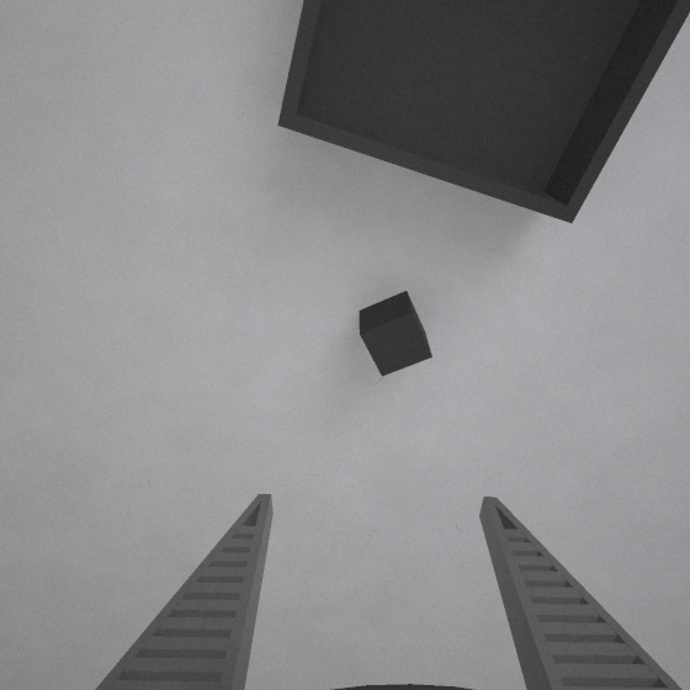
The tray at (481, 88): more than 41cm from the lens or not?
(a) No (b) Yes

a

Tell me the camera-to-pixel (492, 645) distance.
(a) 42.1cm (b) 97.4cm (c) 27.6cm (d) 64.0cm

a

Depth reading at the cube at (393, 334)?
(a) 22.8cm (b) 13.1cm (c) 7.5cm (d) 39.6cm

a

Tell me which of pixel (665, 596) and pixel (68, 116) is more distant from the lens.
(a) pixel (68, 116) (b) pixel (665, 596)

b

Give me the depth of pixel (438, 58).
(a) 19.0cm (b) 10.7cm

a

